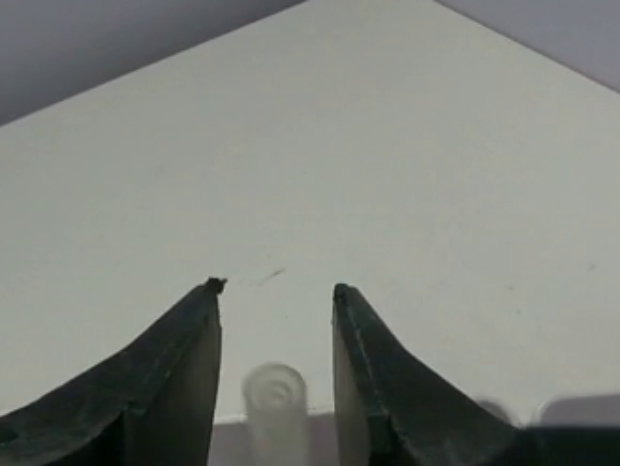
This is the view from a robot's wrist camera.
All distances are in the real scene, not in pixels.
| the spot at pixel [329, 284] ↔ the spot at pixel [201, 393] distance | 285 millimeters |
| the spot at pixel [324, 440] depth (from camera) | 185 millimeters |
| the spot at pixel [32, 279] depth (from camera) | 449 millimeters |
| depth at the spot at pixel [201, 393] | 122 millimeters |
